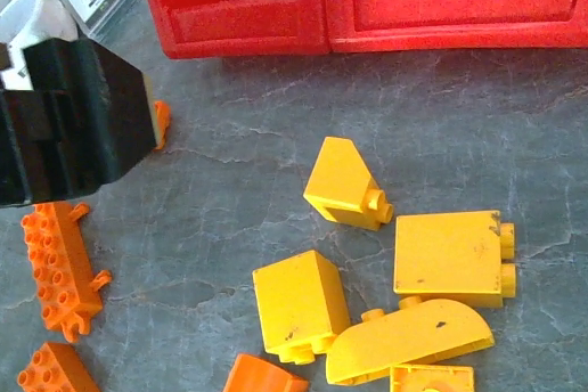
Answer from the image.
Prompt: Scanning the photo bottom row first and moving up, which gets encountered earlier, the yellow cube at pixel (449, 253) or the orange brick at pixel (57, 378)?
Response: The orange brick.

Prompt: Reading the picture as a north-up map, is the yellow cube at pixel (449, 253) further south than the orange brick at pixel (57, 378)?
Response: No.

Prompt: In an unmirrored copy of the camera image, which side of the orange brick at pixel (57, 378) would the yellow cube at pixel (449, 253) appear on: left or right?
Response: Right.

Prompt: Project the centers of the yellow cube at pixel (449, 253) and the orange brick at pixel (57, 378) onto the image's horizontal axis. Which end of the resulting interval, left or right, comes from the orange brick at pixel (57, 378)?
Response: Left.

